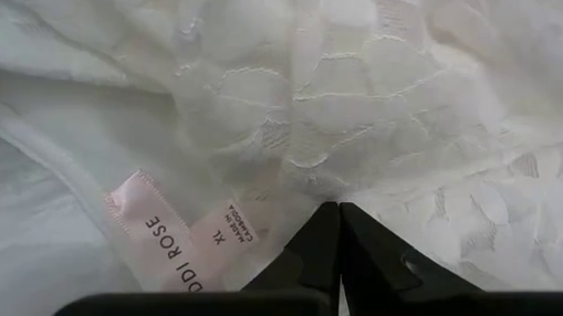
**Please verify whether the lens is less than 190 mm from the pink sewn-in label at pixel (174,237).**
yes

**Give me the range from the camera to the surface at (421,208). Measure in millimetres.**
120 mm

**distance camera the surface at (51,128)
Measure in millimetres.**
94 mm

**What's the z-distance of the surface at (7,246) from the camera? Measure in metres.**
0.091 m

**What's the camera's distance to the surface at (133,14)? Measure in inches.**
3.8 in

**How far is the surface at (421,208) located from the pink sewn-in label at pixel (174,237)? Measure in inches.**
3.2 in

